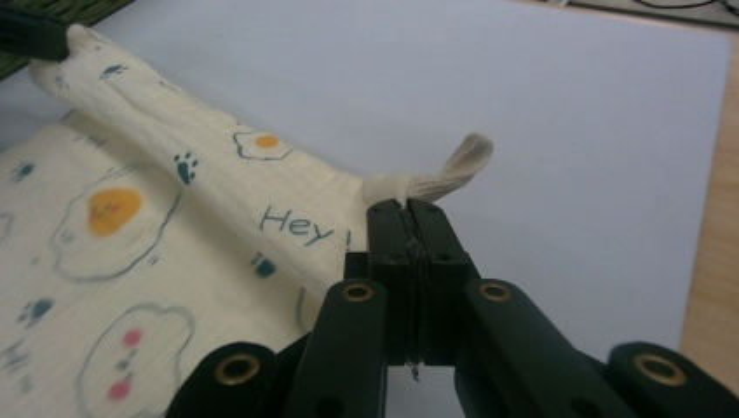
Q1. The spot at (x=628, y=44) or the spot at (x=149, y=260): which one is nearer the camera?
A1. The spot at (x=149, y=260) is nearer.

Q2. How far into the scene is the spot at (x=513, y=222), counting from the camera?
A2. About 19.3 cm.

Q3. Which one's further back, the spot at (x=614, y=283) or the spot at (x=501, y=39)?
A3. That would be the spot at (x=501, y=39).

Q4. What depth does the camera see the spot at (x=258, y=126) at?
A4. It's roughly 25.9 cm from the lens.

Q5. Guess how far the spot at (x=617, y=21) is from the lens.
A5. 27.5 cm or so.

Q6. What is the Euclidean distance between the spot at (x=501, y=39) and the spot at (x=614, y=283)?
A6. approx 19.3 cm

